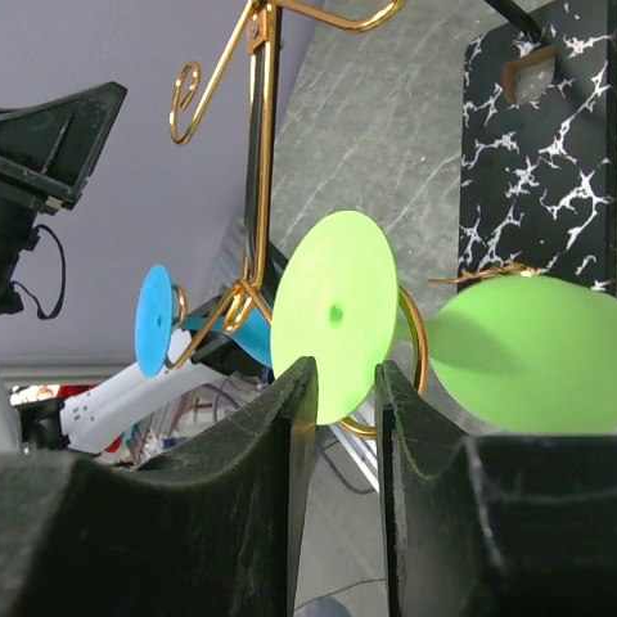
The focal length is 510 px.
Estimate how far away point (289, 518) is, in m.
0.088
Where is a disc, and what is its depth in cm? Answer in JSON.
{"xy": [154, 307], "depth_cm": 34.0}
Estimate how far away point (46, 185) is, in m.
0.356
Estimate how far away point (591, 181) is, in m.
0.390
